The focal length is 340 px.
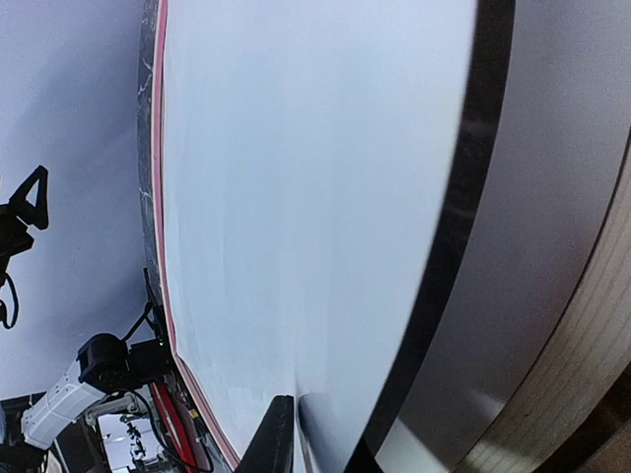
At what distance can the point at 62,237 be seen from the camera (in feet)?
1.676

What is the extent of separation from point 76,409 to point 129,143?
1.514 ft

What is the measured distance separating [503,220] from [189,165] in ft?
0.731

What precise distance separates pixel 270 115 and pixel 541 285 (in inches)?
4.68

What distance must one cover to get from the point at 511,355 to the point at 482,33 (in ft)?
0.262

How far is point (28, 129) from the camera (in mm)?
409

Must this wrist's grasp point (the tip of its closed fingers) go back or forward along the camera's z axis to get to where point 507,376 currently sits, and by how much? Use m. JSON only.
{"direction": "back", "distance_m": 0.021}

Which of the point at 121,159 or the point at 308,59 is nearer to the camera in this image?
the point at 308,59

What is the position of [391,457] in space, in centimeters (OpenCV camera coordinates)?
(3.3, 8.5, 10.8)

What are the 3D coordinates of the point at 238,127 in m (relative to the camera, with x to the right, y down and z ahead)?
(-0.035, -0.056, 0.164)

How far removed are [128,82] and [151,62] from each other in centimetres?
16.7

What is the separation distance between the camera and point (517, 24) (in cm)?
5.5

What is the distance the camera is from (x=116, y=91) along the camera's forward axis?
1.565 feet

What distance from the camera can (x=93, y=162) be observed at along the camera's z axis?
0.500 m

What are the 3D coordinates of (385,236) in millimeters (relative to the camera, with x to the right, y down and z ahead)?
(23, 0, 96)

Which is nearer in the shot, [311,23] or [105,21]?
[311,23]

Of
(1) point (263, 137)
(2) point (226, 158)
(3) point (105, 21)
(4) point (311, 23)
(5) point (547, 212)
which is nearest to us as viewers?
(5) point (547, 212)

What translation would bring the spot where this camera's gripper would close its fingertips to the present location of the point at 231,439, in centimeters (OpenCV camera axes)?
(-7.0, 13.7, 17.6)

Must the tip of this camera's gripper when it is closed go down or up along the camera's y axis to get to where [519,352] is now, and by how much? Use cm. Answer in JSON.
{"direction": "up", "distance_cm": 2.3}

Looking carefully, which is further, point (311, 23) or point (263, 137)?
point (263, 137)

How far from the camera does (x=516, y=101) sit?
63mm

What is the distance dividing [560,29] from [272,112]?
0.366ft

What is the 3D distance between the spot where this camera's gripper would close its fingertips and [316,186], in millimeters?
75

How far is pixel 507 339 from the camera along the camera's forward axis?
0.241ft

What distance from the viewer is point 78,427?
83.6 cm

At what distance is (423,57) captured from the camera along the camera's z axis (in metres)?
0.074

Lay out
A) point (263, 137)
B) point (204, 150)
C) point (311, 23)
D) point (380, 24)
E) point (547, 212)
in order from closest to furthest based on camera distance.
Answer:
point (547, 212) → point (380, 24) → point (311, 23) → point (263, 137) → point (204, 150)
